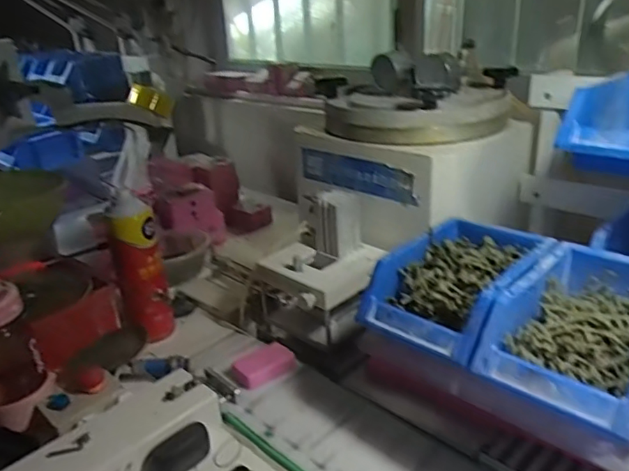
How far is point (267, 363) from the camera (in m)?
0.652
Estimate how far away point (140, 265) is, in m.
0.695
